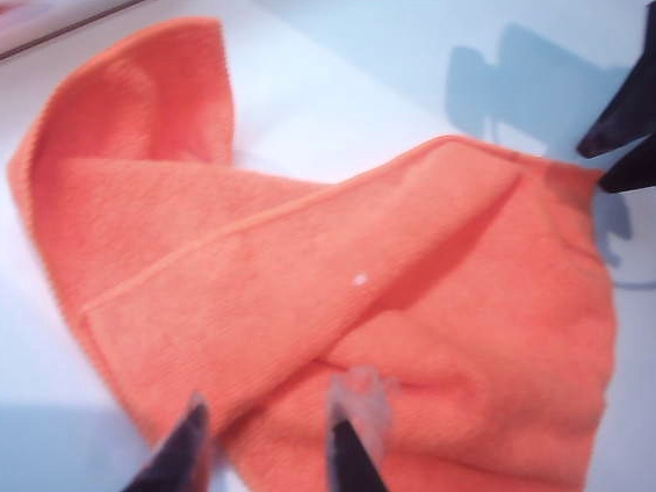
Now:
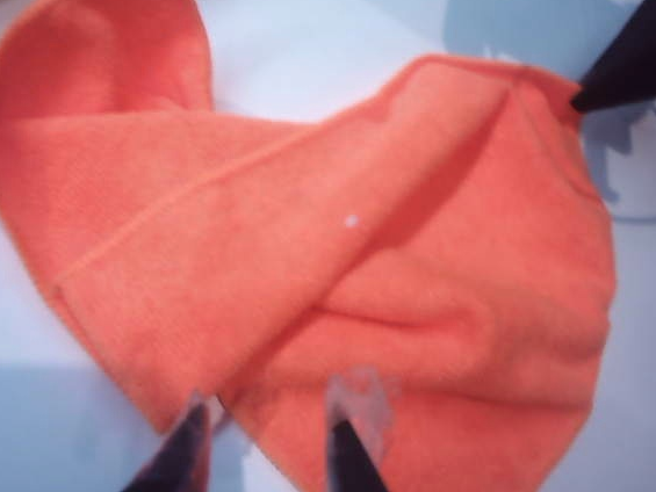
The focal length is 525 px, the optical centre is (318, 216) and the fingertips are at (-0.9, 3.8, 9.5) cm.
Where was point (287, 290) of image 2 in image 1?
[295, 339]
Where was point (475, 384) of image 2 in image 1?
[468, 452]
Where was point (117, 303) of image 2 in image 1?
[137, 336]
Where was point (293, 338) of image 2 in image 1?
[294, 390]
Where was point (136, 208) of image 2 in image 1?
[162, 249]
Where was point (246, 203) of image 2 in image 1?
[264, 254]
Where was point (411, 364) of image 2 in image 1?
[407, 427]
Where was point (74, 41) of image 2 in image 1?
[123, 94]
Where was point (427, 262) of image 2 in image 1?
[430, 327]
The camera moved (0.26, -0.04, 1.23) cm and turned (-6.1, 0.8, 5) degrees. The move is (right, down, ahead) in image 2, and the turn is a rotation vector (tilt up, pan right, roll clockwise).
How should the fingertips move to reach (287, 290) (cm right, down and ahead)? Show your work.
Match in image 1: (295, 339)
Lens distortion: small
Without the rotation = (295, 339) rotated by (6.1, -0.8, -5) degrees = (296, 283)
Shift in x = 296 - 287 = 9 px, too small to triangulate
Depth ~ 17.8 cm
Right of the camera = (x - centre x) * depth / focal length = (287 - 318) * 17.8 / 525 = -1.1 cm
Down from the camera = (y - centre y) * depth / focal length = (290 - 216) * 17.8 / 525 = 2.5 cm
From the fingertips = (right, down, depth) - fingertips = (-1.1, 2.5, 17.8) - (-0.9, 3.8, 9.5) = (-0.2, -1.3, 8.3) cm
If I closed now, would that point be between the fingertips? no
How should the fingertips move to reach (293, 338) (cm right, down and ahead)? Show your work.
Match in image 1: (294, 390)
Lens distortion: small
Without the rotation = (294, 390) rotated by (6.1, -0.8, -5) degrees = (300, 332)
Shift in x = 300 - 293 = 7 px, too small to triangulate
Depth ~ 18.1 cm
Right of the camera = (x - centre x) * depth / focal length = (293 - 318) * 18.1 / 525 = -0.9 cm
Down from the camera = (y - centre y) * depth / focal length = (338 - 216) * 18.1 / 525 = 4.2 cm
From the fingertips = (right, down, depth) - fingertips = (-0.9, 4.2, 18.1) - (-0.9, 3.8, 9.5) = (0.0, 0.4, 8.6) cm
If I closed now, would that point be between the fingertips? no
